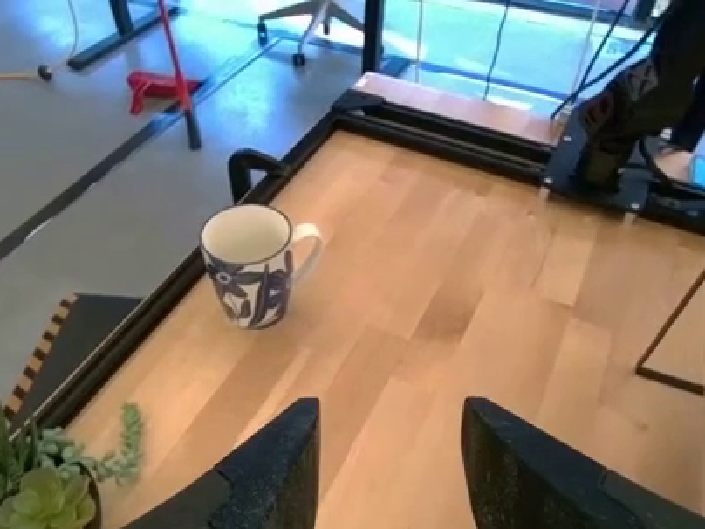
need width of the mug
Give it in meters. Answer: Approx. 0.090 meters.
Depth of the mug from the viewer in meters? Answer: Approx. 0.538 meters.
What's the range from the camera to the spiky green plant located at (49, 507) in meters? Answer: Approx. 0.393 meters.
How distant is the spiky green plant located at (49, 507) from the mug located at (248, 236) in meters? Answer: Approx. 0.281 meters.
